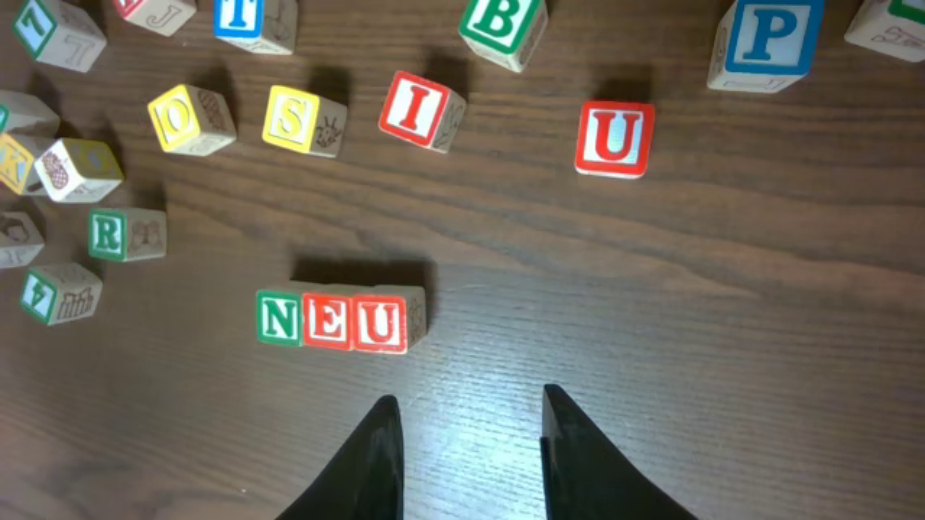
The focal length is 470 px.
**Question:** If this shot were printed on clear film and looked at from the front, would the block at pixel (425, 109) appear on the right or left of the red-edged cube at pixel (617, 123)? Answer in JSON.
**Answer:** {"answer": "left"}

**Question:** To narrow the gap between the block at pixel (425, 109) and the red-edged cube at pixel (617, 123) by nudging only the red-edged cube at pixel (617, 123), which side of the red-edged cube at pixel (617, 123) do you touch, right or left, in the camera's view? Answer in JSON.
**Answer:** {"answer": "right"}

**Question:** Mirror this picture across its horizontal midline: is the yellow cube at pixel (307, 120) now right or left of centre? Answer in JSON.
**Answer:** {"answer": "left"}

